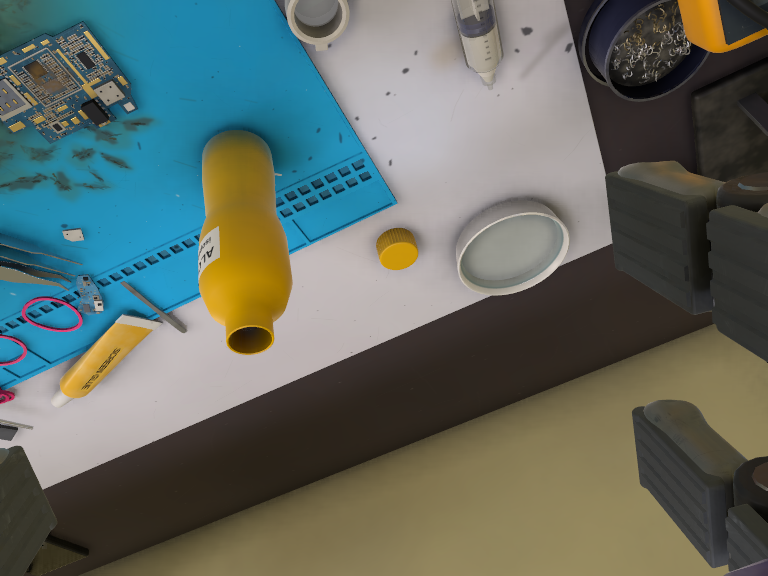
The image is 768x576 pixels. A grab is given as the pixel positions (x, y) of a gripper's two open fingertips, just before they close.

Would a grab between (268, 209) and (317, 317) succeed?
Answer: No

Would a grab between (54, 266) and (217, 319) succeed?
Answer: No

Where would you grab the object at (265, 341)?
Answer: [[162, 313], [329, 251]]

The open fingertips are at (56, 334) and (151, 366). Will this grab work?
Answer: Yes

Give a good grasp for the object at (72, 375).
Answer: [[74, 339], [138, 360]]

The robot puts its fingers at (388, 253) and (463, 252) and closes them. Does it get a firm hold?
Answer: No

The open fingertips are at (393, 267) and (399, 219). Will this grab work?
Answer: Yes

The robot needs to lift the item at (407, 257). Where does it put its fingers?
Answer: [[361, 254], [429, 234]]

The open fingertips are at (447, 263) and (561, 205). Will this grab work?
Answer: Yes

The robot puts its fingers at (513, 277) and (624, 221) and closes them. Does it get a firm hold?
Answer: No

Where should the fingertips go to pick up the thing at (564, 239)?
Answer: [[449, 266], [565, 214]]

